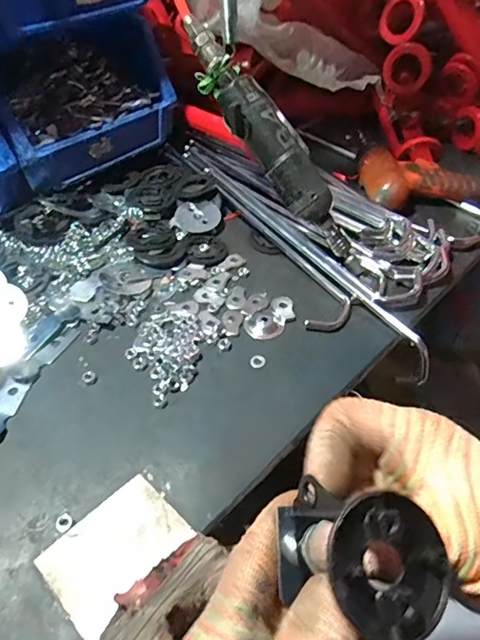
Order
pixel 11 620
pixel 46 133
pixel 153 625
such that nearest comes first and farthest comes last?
pixel 153 625
pixel 11 620
pixel 46 133

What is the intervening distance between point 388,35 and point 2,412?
556 millimetres

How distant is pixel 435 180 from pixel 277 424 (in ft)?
1.117

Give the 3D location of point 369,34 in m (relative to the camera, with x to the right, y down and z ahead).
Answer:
(0.163, -0.360, 0.604)

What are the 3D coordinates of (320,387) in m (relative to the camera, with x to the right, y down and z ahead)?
(0.062, 0.052, 0.368)

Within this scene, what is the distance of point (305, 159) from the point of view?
0.424 m

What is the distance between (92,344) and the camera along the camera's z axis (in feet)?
1.274

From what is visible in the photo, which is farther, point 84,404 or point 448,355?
point 448,355

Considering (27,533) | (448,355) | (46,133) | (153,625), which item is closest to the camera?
(153,625)

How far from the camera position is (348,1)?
1.940 ft

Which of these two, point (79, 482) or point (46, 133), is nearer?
point (79, 482)

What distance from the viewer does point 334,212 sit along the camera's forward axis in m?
0.504

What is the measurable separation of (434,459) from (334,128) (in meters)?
0.573

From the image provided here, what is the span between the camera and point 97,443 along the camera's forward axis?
1.077 feet

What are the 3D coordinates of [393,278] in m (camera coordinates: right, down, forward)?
(0.143, -0.039, 0.448)

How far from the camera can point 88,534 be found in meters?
0.282

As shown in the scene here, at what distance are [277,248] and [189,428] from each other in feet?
0.693

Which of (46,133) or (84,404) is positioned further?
(46,133)

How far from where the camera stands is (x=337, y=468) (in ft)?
0.653

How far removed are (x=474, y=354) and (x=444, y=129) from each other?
0.334 meters

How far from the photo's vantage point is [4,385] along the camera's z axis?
14.05 inches

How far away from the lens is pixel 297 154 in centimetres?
42.1

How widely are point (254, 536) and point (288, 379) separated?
0.174 meters
